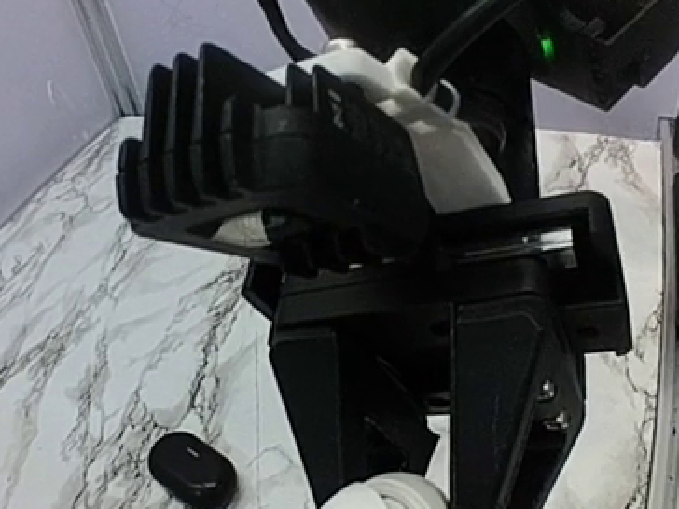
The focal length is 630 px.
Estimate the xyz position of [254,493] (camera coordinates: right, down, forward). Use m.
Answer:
(-0.053, 0.147, 0.369)

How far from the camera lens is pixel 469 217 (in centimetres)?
15.0

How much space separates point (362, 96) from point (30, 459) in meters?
0.429

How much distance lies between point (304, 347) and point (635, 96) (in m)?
0.600

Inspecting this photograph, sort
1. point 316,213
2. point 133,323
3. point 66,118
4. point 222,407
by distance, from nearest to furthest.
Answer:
point 316,213 < point 222,407 < point 133,323 < point 66,118

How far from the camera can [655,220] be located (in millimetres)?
493

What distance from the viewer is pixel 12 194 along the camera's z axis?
73.0cm

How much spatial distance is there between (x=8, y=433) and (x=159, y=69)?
0.453 metres

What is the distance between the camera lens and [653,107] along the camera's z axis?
0.616 metres

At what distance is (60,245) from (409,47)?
1.817 feet

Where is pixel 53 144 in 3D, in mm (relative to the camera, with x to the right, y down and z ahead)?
(-387, -155, 790)

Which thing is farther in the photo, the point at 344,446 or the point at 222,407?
the point at 222,407

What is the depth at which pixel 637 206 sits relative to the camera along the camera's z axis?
51.3 centimetres

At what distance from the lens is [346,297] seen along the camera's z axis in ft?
0.504

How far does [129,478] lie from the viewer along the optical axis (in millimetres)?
391

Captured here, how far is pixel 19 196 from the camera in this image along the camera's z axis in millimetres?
736

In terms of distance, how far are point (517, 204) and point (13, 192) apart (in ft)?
2.454

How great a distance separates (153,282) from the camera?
54.7 cm

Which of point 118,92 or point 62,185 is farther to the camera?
point 118,92

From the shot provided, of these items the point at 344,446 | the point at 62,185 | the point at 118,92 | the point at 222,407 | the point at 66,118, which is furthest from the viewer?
the point at 118,92

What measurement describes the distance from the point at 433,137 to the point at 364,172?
0.037 meters

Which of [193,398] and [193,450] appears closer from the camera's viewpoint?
[193,450]

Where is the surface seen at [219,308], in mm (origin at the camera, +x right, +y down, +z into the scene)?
(-98, 43, 504)
